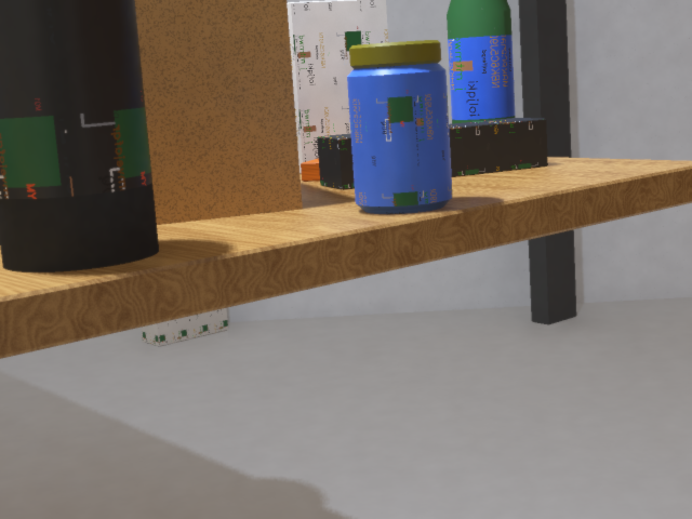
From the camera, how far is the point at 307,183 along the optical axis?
965mm

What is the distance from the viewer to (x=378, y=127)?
720mm

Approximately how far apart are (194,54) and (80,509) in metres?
1.716

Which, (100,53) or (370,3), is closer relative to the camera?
(100,53)

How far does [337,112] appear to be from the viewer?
105.1 cm

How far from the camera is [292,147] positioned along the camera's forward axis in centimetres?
78.4

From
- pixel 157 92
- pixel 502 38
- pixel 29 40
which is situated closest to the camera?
pixel 29 40

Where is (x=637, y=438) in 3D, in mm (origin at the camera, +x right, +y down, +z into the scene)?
(643, 395, 2469)

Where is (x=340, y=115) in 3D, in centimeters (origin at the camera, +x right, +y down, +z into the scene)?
(-0.6, -13.6, 105.3)

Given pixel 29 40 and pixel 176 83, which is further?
pixel 176 83

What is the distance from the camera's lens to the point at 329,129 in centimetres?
105.0

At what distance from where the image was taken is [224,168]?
771 millimetres

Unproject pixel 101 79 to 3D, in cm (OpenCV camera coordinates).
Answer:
(-13.0, -9.5, 59.2)

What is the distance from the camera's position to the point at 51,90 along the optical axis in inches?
22.96

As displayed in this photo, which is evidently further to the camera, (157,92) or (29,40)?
(157,92)

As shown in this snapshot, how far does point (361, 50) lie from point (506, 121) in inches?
10.47

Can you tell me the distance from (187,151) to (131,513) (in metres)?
1.626

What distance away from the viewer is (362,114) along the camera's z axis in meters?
0.726

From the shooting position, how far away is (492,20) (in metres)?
1.023

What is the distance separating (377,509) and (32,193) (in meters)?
1.681

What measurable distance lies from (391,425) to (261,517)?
1.887ft

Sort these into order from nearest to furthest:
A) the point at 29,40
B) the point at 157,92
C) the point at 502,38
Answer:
the point at 29,40, the point at 157,92, the point at 502,38

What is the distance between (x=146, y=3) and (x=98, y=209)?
19.9 cm
